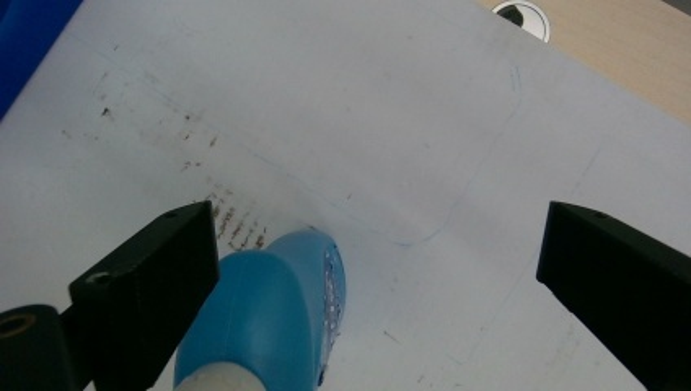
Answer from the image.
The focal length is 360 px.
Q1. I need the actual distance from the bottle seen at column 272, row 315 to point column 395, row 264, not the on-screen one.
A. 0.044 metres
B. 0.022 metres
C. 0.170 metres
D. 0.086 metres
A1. C

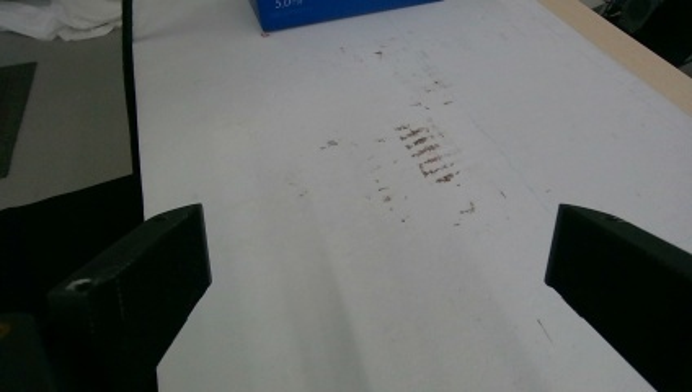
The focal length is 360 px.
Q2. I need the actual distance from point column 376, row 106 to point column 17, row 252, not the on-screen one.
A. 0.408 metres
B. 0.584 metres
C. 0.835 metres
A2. A

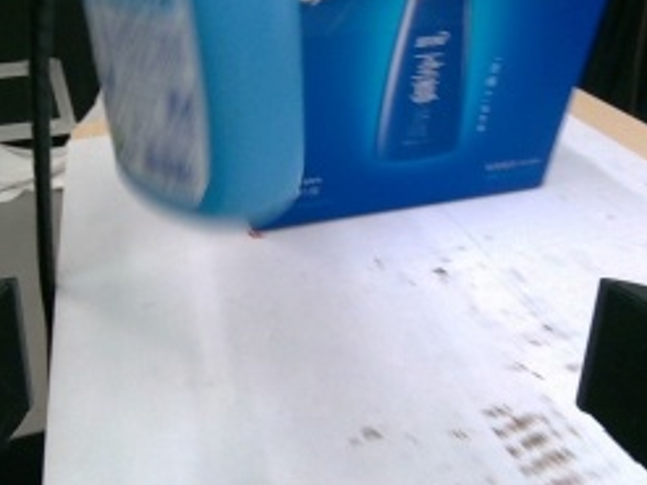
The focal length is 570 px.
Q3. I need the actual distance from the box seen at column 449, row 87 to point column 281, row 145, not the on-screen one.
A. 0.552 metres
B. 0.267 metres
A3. B

